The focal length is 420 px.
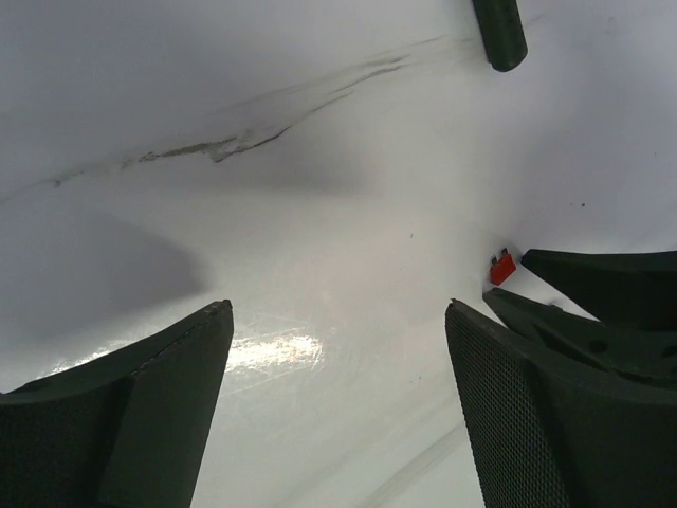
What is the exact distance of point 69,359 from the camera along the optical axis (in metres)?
0.141

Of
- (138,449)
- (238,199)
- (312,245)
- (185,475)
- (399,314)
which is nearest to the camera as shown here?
(138,449)

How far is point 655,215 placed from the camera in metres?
0.380

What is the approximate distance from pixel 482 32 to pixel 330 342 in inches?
6.54

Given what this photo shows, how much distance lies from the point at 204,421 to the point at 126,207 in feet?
0.242

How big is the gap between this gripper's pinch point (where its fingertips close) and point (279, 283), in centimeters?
3.5

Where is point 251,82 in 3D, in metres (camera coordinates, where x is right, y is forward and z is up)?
(-0.031, 0.148, 0.062)

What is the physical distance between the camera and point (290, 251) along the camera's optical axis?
17.7cm

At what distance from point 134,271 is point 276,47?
95mm

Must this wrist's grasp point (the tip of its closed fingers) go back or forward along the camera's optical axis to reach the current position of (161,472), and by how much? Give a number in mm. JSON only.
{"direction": "back", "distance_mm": 55}

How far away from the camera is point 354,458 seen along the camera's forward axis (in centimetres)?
23.8

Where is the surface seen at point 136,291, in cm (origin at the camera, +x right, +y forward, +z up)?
(-7.2, 14.7, -1.3)

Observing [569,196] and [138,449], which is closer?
[138,449]

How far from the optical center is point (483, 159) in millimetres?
227

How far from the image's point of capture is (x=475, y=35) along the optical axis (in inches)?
7.80

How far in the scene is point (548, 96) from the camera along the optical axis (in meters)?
0.243

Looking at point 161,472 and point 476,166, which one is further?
point 476,166

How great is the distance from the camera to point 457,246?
234 millimetres

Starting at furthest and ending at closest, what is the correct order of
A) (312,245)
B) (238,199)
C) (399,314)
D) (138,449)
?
(399,314), (312,245), (238,199), (138,449)

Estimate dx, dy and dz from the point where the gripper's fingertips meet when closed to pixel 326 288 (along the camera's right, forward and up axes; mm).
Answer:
(0, 43, 3)

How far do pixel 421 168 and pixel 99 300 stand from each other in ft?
0.490

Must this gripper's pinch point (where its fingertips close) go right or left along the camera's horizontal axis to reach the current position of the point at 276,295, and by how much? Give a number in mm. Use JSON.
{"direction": "left", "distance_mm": 21}

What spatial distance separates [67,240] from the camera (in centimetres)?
13.1

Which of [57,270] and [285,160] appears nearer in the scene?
[57,270]

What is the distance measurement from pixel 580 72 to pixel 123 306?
0.926ft

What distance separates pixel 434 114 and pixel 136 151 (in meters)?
0.133

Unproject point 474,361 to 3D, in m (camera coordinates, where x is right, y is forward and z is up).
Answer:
(0.039, 0.118, -0.030)
